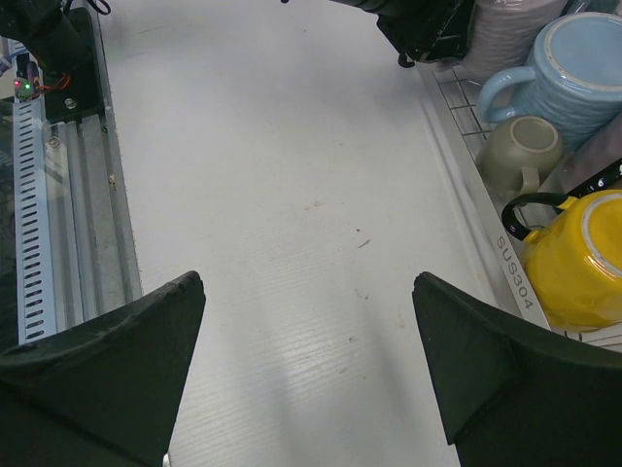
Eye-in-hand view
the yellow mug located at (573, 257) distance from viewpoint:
10in
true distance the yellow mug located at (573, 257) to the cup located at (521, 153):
4in
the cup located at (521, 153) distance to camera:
13in
